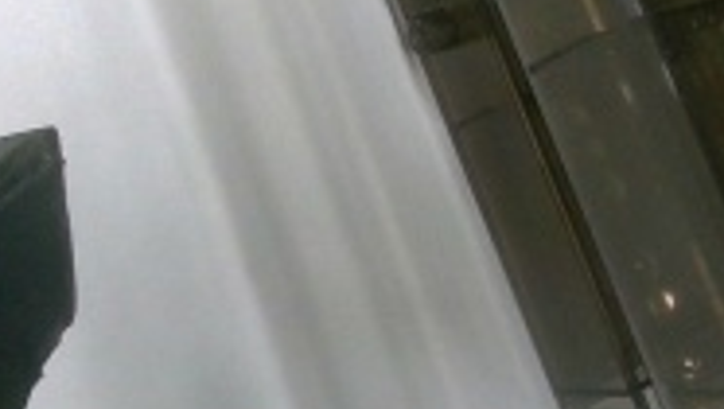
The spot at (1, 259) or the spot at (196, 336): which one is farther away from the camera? spot at (196, 336)
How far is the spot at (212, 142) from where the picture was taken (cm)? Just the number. 19.9
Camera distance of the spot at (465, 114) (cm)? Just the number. 21.7
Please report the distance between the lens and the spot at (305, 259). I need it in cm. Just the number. 20.3
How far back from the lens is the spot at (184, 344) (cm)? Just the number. 18.8
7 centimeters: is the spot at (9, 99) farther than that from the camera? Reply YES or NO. YES
